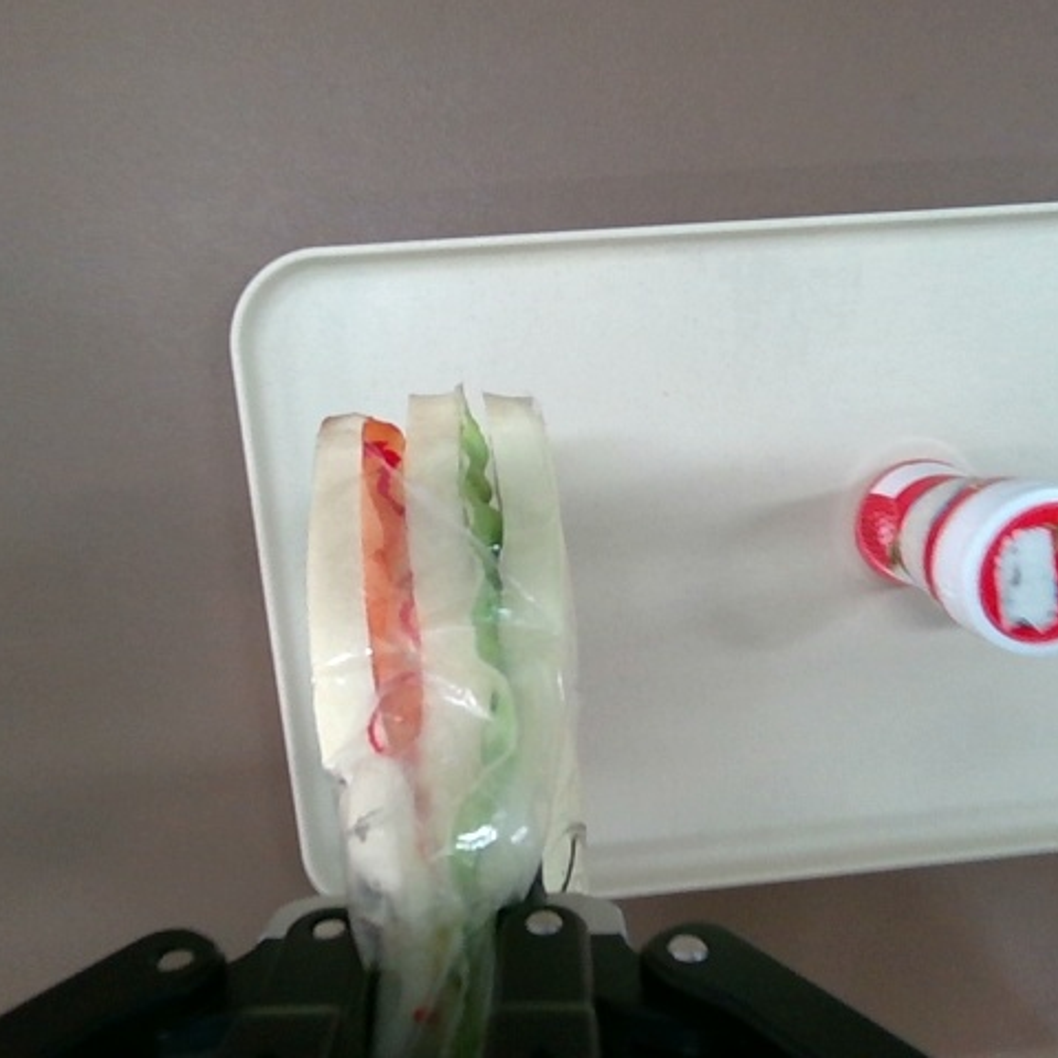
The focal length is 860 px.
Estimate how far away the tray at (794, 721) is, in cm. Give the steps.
True size ~ 26.8 cm
Edges: (718, 225), (758, 881)
Size in pixels = sqrt((758 - 718)**2 + (881 - 225)**2) = 657 px
Distance = focal length * true size / size in pixels = 860 * 26.8 / 657 = 35.1 cm
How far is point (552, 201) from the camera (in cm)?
30.1
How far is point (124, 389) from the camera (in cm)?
30.8
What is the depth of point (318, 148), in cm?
29.3
